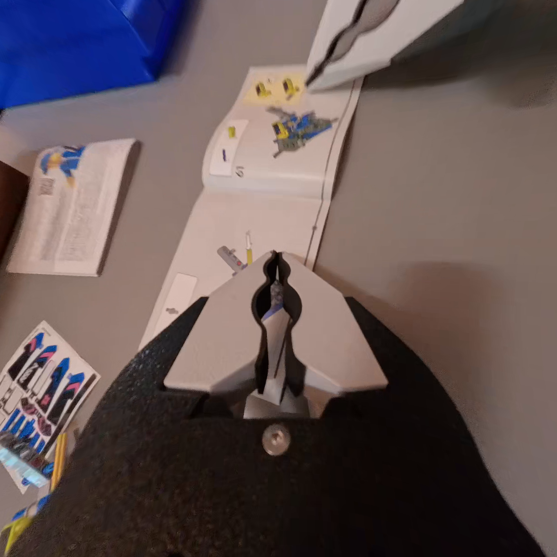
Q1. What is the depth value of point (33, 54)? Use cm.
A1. 22.9 cm

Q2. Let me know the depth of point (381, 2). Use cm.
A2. 21.0 cm

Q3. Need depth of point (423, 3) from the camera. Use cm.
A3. 13.3 cm

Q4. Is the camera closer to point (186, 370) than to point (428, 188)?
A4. yes

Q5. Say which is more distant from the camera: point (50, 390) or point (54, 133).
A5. point (54, 133)

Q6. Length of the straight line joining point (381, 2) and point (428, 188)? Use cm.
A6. 19.8 cm

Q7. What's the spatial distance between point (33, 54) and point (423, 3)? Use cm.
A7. 34.2 cm

